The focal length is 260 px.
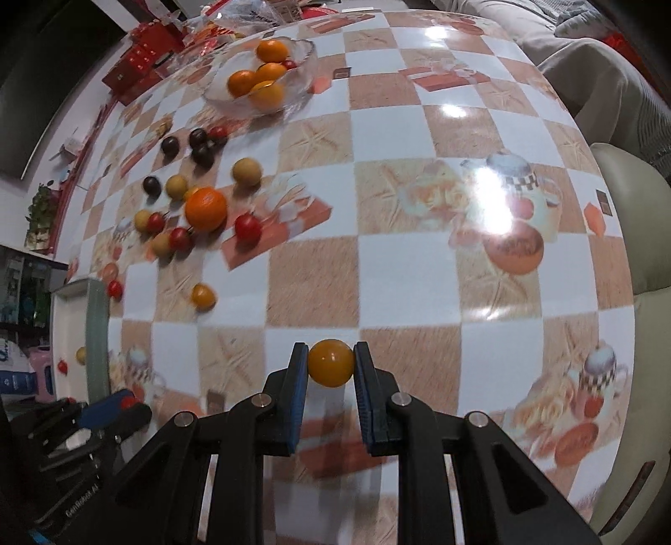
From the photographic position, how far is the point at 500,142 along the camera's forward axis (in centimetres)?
15.9

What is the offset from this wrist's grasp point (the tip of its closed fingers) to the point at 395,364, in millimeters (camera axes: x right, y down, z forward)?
(41, 13, 26)

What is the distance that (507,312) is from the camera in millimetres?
142

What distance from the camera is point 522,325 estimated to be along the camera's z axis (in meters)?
0.138

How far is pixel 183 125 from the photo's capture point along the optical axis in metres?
0.260

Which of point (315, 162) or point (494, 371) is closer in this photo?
point (494, 371)

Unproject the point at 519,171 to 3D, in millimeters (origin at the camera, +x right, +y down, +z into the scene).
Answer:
(154, -93, 152)

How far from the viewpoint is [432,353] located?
0.495ft

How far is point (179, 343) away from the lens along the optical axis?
0.197 meters

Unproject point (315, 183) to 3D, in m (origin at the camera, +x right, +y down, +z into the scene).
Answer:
(-0.011, -0.080, 0.191)

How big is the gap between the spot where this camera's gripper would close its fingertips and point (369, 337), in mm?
41

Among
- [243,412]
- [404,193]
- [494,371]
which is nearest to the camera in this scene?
[243,412]

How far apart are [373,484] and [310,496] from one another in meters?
0.051

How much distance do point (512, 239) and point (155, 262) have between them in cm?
31.8

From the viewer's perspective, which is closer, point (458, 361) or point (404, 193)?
point (458, 361)

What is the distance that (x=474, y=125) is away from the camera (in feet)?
0.548

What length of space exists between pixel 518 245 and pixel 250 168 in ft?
0.698

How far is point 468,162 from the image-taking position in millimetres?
164

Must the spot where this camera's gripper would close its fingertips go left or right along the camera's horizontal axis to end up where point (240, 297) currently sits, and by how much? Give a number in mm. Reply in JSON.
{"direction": "left", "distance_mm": 69}

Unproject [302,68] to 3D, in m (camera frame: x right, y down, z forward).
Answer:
(-0.024, -0.190, 0.165)

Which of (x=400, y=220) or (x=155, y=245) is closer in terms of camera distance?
(x=400, y=220)

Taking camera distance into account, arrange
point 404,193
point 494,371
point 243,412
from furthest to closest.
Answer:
point 404,193 → point 494,371 → point 243,412

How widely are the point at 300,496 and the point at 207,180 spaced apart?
29.7 centimetres

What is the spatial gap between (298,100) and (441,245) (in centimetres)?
20.3

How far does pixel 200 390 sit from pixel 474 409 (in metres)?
0.210

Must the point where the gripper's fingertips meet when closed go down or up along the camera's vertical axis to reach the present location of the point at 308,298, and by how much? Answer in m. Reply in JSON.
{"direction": "up", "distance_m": 0.028}

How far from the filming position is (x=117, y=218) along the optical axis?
262 millimetres
